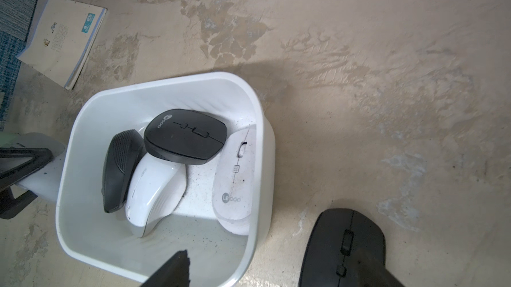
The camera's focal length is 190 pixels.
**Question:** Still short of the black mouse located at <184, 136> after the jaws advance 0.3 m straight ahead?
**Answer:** no

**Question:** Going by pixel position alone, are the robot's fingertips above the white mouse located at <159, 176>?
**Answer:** no

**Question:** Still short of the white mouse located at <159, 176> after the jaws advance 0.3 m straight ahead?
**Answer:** no

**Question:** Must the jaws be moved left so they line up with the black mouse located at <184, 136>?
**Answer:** yes

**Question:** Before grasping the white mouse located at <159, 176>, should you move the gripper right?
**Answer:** no

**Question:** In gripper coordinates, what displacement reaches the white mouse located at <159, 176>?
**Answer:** left 0.131 m, down 0.033 m, forward 0.125 m

